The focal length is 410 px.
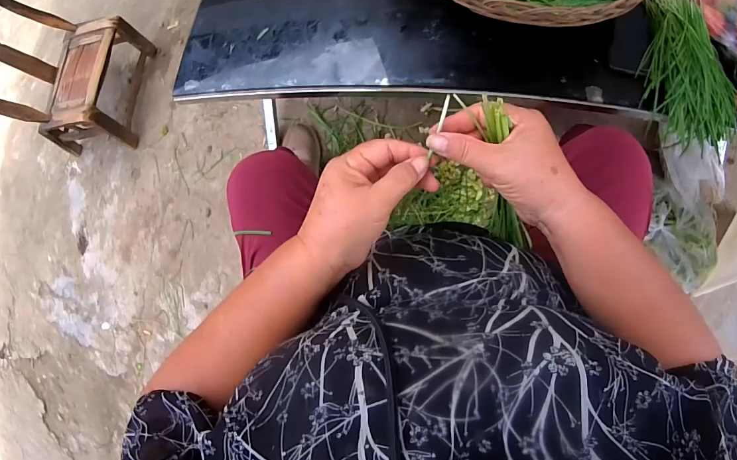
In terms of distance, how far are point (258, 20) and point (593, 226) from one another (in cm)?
60.4

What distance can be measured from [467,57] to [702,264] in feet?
2.54

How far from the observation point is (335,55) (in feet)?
1.89

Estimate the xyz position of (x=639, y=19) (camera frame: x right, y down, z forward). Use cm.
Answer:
(43.9, -34.5, 49.3)

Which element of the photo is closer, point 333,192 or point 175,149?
point 333,192

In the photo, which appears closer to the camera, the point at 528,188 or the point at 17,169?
the point at 528,188

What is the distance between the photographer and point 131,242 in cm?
116.3

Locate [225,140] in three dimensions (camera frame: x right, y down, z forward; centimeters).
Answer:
(-41.4, -25.5, 110.6)

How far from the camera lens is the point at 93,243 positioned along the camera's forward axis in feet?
3.90

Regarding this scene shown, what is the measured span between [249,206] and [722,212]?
112.9 centimetres

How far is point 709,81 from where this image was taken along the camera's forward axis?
0.42 meters

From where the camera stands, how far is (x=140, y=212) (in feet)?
3.86

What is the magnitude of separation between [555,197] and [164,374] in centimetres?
34.2

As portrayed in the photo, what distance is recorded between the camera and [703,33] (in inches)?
16.20

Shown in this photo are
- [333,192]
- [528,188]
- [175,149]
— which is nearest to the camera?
[528,188]

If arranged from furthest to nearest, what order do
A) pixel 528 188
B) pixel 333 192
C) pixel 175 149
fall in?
pixel 175 149 > pixel 333 192 > pixel 528 188

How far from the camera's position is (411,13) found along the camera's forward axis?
0.56 m

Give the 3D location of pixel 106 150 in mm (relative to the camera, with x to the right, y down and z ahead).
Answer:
(-909, -266, 1182)

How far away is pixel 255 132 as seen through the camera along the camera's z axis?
1.07 meters

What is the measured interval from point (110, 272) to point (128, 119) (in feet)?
1.71

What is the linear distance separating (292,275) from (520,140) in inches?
7.68

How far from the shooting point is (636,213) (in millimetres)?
444

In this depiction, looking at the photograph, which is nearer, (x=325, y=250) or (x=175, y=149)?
(x=325, y=250)
